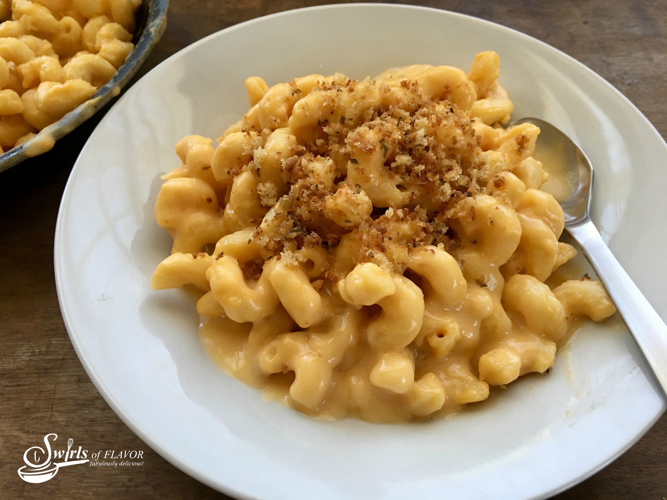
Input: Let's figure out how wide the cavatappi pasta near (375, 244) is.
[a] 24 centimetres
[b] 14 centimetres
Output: b
